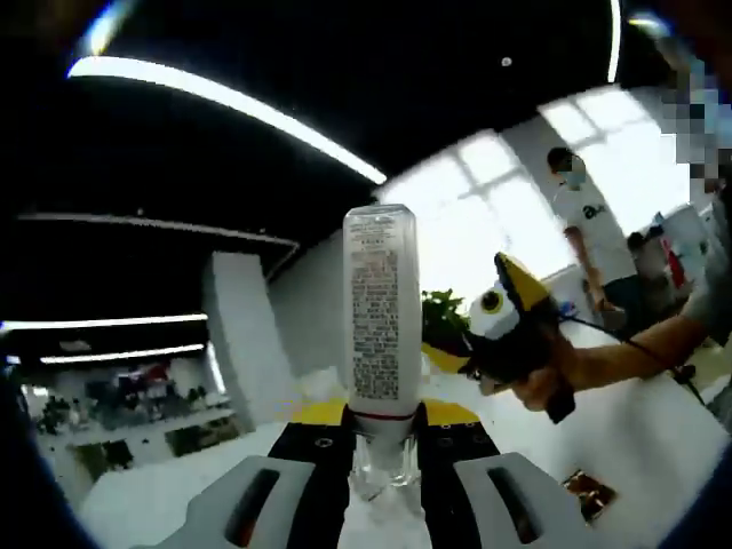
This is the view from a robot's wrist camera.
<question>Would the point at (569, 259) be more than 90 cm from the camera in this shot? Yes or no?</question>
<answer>Yes.</answer>
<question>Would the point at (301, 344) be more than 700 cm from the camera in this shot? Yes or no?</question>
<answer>No.</answer>
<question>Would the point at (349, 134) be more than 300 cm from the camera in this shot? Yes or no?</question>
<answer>No.</answer>
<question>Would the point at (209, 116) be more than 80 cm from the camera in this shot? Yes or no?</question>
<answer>Yes.</answer>
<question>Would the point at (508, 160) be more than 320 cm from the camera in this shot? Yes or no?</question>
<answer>No.</answer>
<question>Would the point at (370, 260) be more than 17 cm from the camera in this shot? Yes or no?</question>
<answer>No.</answer>
